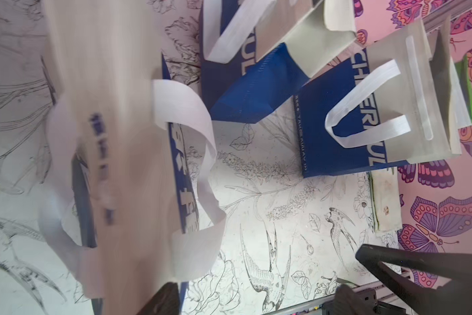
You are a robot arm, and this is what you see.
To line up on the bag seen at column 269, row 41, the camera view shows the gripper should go up.
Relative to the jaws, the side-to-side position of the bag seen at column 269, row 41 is 1.3 centimeters to the right.
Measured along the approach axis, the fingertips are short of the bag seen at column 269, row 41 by 21.2 centimeters.
